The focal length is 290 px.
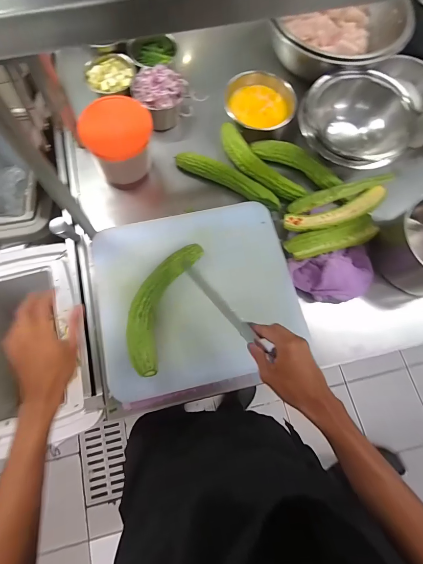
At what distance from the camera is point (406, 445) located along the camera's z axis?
1.487 m

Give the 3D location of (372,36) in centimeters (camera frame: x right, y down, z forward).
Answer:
(43.5, -67.1, 76.2)

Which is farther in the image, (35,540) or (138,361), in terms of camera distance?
(138,361)

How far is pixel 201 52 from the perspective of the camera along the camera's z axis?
82.0 cm

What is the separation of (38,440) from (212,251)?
483 mm

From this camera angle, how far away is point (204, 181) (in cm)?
69.1

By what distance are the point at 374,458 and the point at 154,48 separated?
90.5cm

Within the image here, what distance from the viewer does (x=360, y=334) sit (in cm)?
66.8

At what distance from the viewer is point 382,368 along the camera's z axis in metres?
1.542

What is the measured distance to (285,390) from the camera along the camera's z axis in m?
0.425

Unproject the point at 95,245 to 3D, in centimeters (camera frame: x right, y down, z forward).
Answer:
(-25.3, -8.2, 60.7)

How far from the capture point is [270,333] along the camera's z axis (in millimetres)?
460

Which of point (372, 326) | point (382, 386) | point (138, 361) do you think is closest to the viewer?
point (138, 361)

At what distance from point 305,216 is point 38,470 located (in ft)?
2.067

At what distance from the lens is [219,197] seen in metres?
0.690

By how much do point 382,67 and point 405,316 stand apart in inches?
25.39

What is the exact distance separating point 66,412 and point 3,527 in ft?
1.260

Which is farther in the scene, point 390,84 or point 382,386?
point 382,386

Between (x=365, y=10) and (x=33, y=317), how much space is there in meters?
1.035

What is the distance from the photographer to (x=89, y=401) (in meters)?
0.574

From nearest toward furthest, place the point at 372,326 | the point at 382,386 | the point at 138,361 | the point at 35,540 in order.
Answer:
the point at 35,540 < the point at 138,361 < the point at 372,326 < the point at 382,386

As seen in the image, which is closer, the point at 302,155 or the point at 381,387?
the point at 302,155

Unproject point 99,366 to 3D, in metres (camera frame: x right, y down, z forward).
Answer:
(-0.225, 0.164, 0.587)
